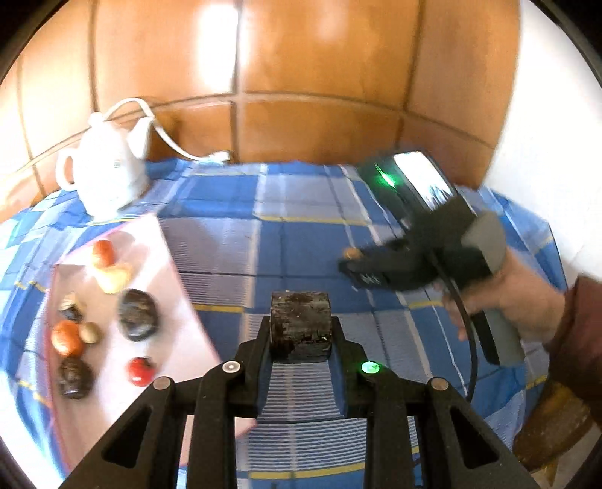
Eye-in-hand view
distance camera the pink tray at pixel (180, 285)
7.7 in
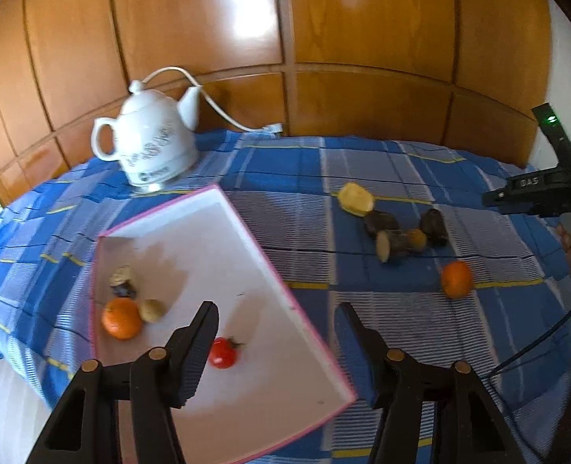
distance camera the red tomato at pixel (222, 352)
6.3 in
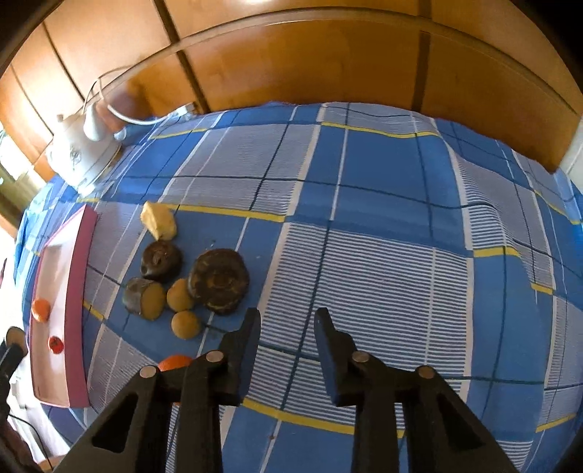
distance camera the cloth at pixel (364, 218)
7.3 in
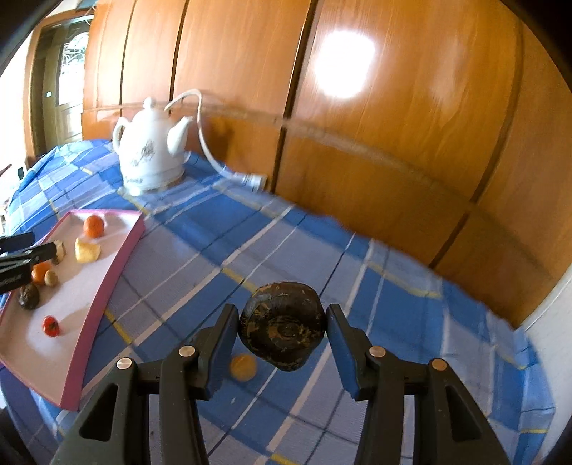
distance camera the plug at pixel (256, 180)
17.7 in
